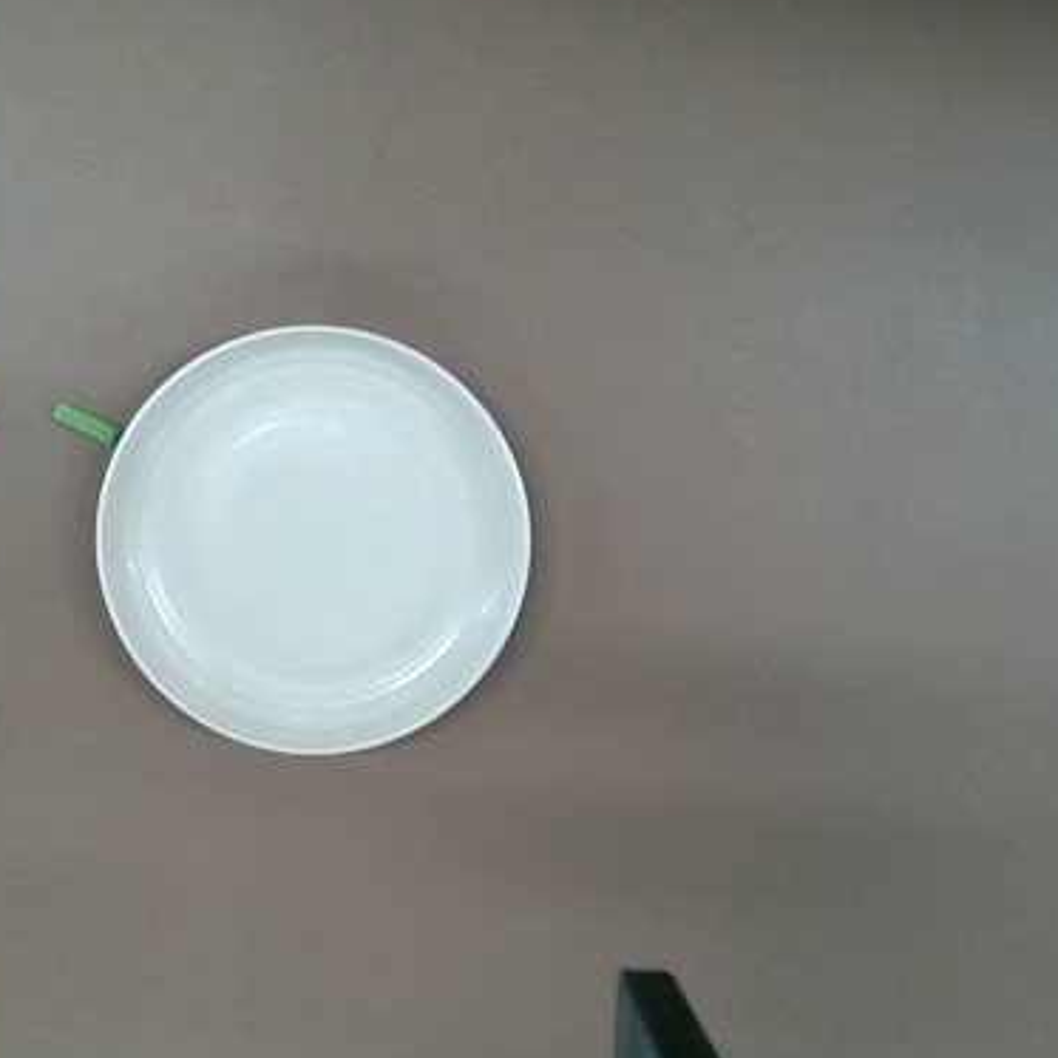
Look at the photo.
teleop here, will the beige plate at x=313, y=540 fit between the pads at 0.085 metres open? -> No.
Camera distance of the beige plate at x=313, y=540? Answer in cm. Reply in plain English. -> From the lens, the beige plate at x=313, y=540 is about 52.1 centimetres away.
